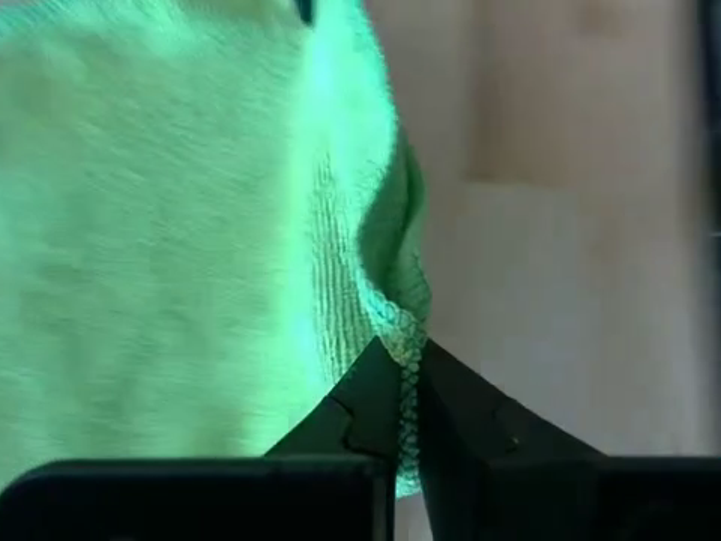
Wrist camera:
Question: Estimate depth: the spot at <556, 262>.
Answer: 18.1 cm.

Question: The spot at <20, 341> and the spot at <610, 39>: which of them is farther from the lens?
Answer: The spot at <610, 39>.

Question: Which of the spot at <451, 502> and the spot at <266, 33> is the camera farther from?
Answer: The spot at <266, 33>.

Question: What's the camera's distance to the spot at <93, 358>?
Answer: 16.0 cm.

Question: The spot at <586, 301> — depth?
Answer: 17.8 cm.

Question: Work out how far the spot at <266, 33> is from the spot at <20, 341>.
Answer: 13.9 cm.

